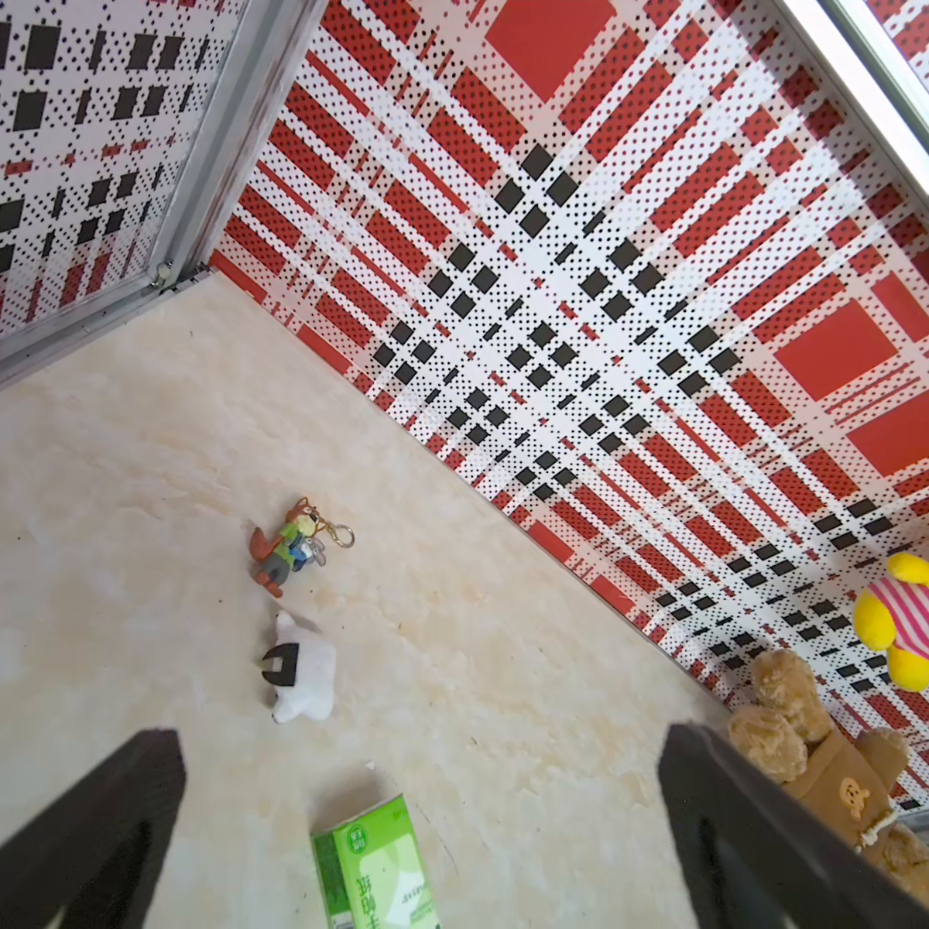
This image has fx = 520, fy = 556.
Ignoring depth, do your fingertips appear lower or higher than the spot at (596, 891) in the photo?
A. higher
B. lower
A
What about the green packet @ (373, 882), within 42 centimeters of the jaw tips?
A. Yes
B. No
A
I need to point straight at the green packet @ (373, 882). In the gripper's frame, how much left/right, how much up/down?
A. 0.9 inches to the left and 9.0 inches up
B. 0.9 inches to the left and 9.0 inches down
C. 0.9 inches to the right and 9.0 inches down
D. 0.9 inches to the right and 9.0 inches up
B
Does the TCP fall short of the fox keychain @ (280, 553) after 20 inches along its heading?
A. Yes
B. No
B
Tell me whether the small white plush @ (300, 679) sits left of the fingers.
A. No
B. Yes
B
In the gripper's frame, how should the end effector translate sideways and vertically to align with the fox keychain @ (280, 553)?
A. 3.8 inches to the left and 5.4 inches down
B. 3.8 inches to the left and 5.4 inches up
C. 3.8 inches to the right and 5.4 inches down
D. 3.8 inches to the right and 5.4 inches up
A
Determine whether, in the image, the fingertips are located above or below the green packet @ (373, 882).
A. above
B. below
A
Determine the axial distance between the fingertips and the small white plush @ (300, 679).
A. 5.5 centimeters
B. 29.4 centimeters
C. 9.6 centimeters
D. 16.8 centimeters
D
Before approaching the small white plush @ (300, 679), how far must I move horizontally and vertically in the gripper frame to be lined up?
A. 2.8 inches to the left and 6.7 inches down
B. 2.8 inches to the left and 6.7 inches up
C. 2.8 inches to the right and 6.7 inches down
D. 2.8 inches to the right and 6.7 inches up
A
